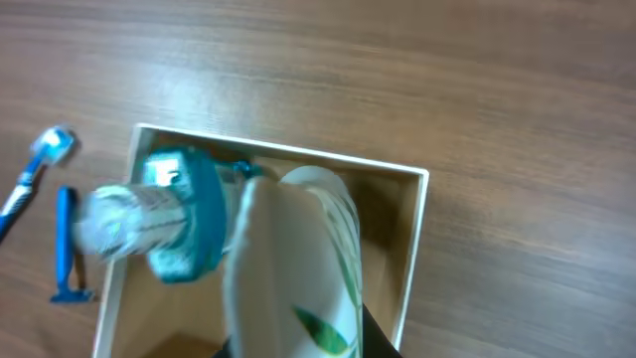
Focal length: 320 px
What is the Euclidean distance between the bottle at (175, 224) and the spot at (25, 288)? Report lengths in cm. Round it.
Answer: Around 29 cm.
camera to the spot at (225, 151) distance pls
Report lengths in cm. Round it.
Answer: Around 24 cm.
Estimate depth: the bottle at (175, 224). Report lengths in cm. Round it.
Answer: Around 16 cm.
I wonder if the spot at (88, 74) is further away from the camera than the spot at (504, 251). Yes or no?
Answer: Yes.
